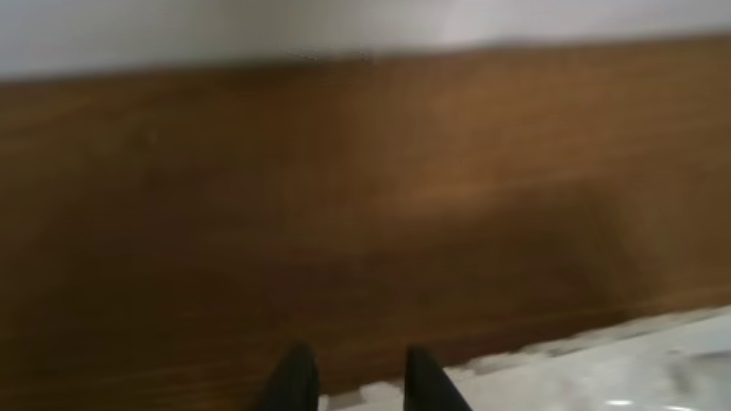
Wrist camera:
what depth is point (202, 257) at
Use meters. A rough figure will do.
0.25
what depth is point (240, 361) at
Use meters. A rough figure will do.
0.23
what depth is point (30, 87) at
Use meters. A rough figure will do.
0.27
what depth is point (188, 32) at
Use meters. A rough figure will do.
0.26
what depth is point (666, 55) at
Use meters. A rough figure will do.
0.29
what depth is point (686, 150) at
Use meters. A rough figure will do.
0.27
